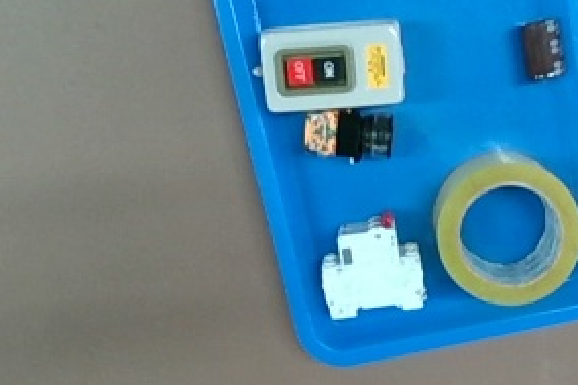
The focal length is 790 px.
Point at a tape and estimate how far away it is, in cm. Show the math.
Position in the image: (524, 282)
Endpoints: (451, 175), (560, 285)
Span in pixels = sqrt((560 - 451)^2 + (285 - 175)^2) = 155 px
True span: about 11.9 cm
Depth = focal length * true span / span in pixels = 790 * 11.9 / 155 = 60.7 cm
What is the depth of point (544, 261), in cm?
61.3
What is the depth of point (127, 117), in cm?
60.6
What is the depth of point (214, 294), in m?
0.65
